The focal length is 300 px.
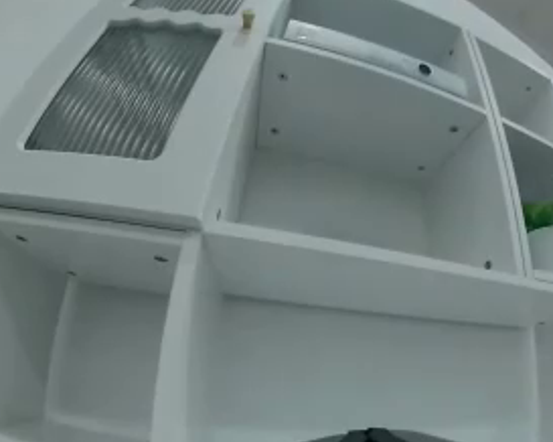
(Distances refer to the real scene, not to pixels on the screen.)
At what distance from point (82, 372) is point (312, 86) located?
0.582 m

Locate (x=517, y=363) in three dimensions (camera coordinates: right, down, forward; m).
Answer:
(0.509, 0.301, 0.474)

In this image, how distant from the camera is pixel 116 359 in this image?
443 mm

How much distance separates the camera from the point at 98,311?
0.474 m

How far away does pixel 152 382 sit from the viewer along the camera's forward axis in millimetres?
432

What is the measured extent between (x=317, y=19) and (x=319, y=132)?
0.315 meters

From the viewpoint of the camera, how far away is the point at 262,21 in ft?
1.479

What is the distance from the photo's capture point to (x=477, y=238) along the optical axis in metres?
0.418

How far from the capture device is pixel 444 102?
0.454 meters

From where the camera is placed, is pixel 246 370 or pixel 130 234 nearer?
pixel 130 234

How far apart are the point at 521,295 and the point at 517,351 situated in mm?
297

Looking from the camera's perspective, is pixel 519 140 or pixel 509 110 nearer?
pixel 519 140

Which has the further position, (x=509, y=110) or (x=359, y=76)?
(x=509, y=110)

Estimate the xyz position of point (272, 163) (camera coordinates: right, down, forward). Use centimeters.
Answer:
(-1.0, -11.9, 64.6)

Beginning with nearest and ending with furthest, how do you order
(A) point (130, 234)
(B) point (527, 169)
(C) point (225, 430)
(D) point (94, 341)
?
1. (A) point (130, 234)
2. (C) point (225, 430)
3. (D) point (94, 341)
4. (B) point (527, 169)

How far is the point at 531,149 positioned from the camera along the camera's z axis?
47.2 centimetres

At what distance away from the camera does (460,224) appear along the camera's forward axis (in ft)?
1.551

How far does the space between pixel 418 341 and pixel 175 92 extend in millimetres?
548

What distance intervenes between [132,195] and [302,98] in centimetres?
34.6

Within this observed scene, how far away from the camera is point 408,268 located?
0.307m

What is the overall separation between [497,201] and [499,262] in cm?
9.7

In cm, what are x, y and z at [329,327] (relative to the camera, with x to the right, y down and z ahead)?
(8.5, 18.2, 49.6)

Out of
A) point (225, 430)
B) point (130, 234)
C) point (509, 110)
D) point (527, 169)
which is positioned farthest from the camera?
point (509, 110)
